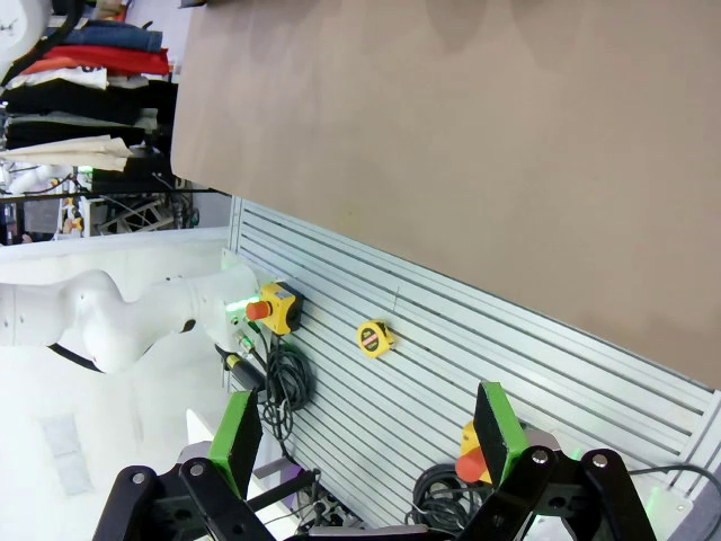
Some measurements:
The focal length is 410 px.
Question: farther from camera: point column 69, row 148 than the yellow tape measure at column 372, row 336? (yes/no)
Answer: Yes.

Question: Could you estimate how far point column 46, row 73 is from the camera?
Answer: 107.4 cm.

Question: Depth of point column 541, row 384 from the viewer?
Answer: 48.7 cm.

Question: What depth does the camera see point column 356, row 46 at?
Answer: 44.7 cm.

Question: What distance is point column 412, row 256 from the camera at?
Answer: 43.8 cm.

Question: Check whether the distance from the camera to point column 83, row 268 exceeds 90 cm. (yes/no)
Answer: Yes.

